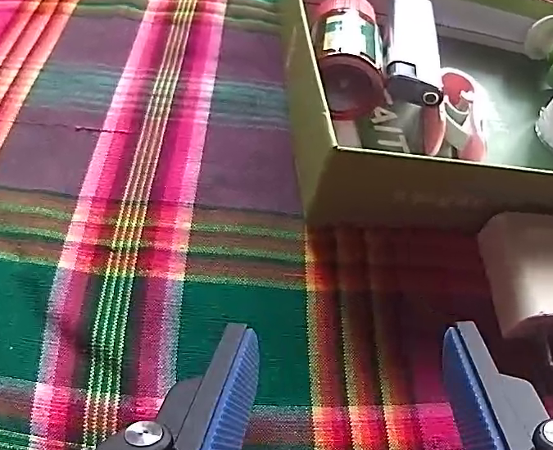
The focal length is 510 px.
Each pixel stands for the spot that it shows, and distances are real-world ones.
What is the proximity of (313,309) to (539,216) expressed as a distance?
0.285ft

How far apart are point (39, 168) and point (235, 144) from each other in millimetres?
72

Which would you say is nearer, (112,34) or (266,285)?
(266,285)

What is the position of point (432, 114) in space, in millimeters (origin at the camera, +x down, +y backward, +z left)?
(-43, -185, -60)

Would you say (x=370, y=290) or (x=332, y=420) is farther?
(x=370, y=290)

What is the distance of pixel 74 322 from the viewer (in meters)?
0.13

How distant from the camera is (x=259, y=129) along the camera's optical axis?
189 millimetres

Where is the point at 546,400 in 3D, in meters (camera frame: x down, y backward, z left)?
(0.059, -0.141, -0.086)

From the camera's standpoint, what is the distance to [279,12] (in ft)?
0.76

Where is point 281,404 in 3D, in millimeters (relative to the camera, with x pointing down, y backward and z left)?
(49, -131, 0)

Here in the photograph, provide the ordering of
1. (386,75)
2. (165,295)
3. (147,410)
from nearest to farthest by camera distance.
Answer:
(147,410) → (165,295) → (386,75)

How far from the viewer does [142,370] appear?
13.0 cm

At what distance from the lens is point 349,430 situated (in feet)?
0.42

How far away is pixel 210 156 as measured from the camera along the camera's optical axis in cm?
17.7

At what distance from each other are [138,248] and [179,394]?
0.07m

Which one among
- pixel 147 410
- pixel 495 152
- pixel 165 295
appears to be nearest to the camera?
pixel 147 410

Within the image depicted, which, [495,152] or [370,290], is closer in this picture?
[370,290]

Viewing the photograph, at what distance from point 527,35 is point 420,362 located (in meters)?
0.22

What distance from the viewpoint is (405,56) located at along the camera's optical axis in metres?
0.18

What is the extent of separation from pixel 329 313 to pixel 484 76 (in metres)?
0.16

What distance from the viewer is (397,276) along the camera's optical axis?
16.0 centimetres

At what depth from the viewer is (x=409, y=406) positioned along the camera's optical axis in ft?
0.45

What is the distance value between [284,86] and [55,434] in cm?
15.7
